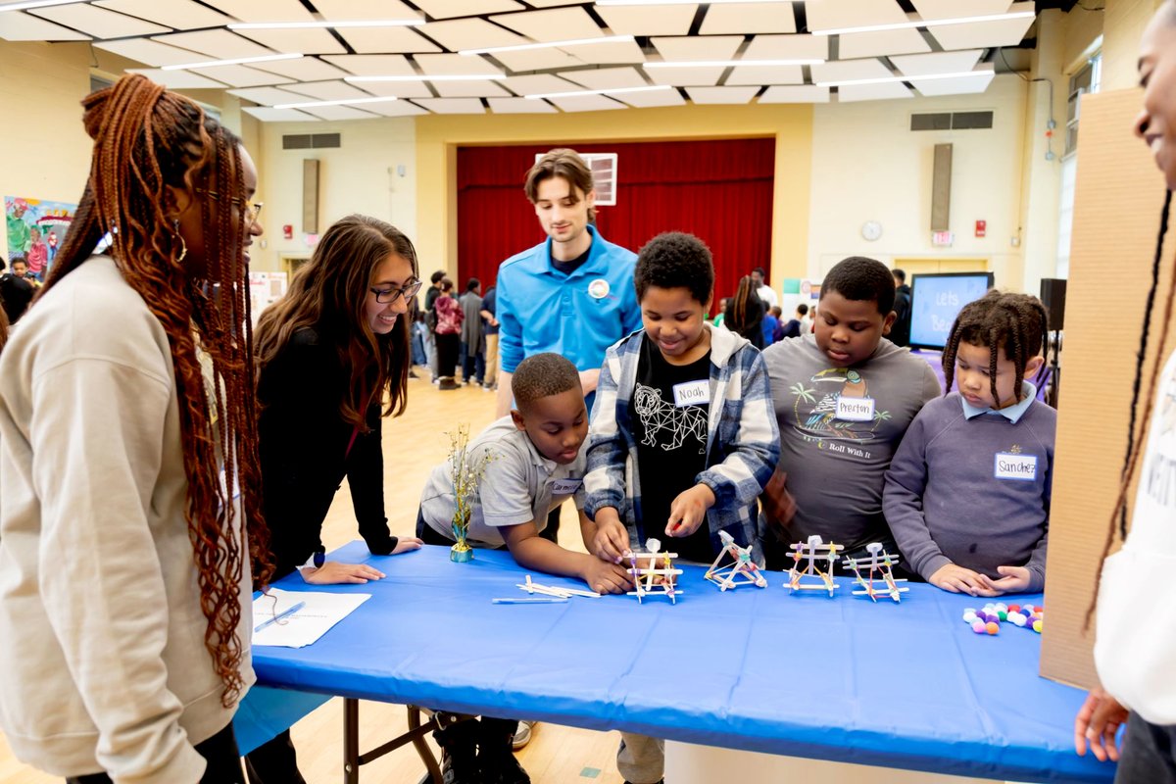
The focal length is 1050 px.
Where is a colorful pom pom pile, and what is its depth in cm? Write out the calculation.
Pixel: (1004, 614)
Edges: (963, 618), (1045, 614)
Span in pixels = √((1045 - 963)² + (618 - 614)²) = 82 px
True span ≈ 14.6 cm
Depth = focal length × true span / span in pixels = 1050 × 14.6 / 82 = 187.0 cm
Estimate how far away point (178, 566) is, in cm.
147.8
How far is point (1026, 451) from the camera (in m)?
2.156
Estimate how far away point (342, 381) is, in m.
2.112
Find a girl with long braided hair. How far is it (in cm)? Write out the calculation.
Pixel: (981, 459)
Edges: (957, 593), (1004, 294)
Span in pixels = √((1004 - 957)² + (593 - 294)²) = 303 px
True span ≈ 62.7 cm
Depth = focal length × true span / span in pixels = 1050 × 62.7 / 303 = 217.3 cm
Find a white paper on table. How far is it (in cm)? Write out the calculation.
Pixel: (302, 618)
Edges: (253, 625), (370, 597)
Span in pixels = √((370 - 253)² + (625 - 597)²) = 120 px
True span ≈ 22.1 cm
Depth = focal length × true span / span in pixels = 1050 × 22.1 / 120 = 193.4 cm
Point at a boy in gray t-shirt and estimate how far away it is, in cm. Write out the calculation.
Pixel: (840, 416)
Edges: (786, 566), (870, 259)
Span in pixels = √((870 - 786)² + (566 - 259)²) = 318 px
True span ≈ 73.8 cm
Depth = focal length × true span / span in pixels = 1050 × 73.8 / 318 = 243.7 cm
